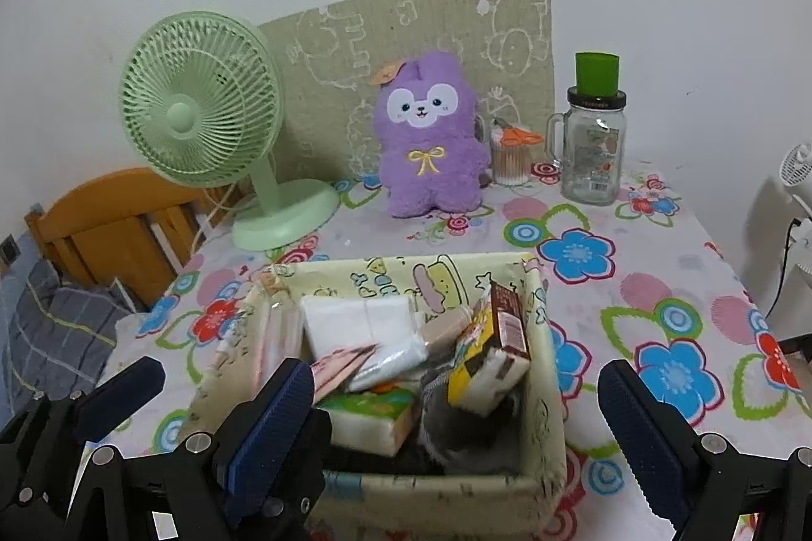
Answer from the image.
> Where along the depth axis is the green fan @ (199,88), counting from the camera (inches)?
11.6 in
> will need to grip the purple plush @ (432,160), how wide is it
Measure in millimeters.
121 mm
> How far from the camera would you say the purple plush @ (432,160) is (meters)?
0.446 m
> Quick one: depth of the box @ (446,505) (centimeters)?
13.4 cm
